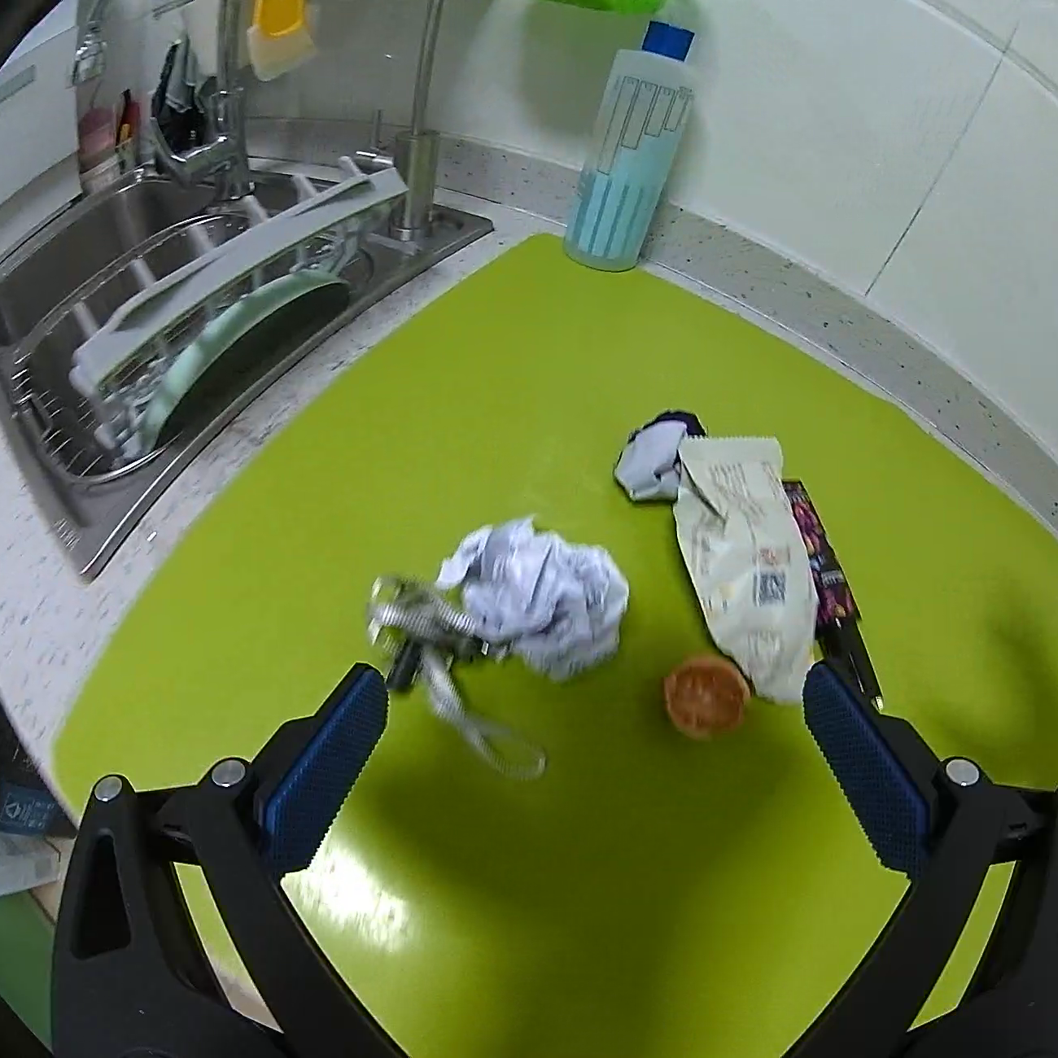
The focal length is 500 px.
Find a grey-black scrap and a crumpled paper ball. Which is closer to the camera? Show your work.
Grey-black scrap: pixel (657, 456), depth ≈ 22.0 cm
Crumpled paper ball: pixel (543, 595), depth ≈ 16.3 cm
Depths: 16.3 < 22.0
Answer: crumpled paper ball
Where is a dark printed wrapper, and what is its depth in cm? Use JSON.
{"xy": [824, 562], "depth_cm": 22.7}
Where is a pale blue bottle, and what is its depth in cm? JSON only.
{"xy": [632, 163], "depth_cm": 28.2}
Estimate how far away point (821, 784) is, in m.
0.188
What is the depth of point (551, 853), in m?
0.153
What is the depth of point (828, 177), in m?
0.281
